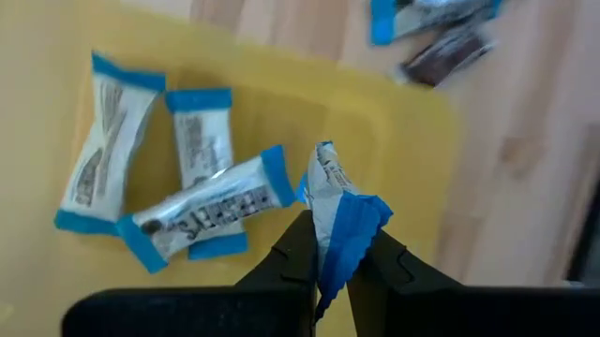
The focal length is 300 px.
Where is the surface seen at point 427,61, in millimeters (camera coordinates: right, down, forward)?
(77, -68, 187)

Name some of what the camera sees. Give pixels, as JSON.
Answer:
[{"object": "blue-and-white candy", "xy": [330, 191]}]

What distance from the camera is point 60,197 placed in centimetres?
16.5

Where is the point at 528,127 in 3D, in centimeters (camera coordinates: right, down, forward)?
(17.0, -3.3, 22.6)

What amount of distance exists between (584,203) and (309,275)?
301 mm

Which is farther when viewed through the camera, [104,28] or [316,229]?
[104,28]

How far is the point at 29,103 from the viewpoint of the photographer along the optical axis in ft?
0.507

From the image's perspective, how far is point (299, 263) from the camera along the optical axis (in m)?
0.067

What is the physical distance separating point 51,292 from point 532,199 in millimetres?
336

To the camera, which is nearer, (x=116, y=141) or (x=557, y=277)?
(x=116, y=141)

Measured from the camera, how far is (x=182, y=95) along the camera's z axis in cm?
16.0

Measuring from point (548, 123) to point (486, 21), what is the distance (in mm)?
98

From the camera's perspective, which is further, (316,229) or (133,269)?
(133,269)

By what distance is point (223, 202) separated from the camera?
15.8 cm

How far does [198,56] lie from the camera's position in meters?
0.168

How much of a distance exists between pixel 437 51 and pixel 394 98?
3.7cm

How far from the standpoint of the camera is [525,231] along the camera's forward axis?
243mm

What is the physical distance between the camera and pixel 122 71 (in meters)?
0.148
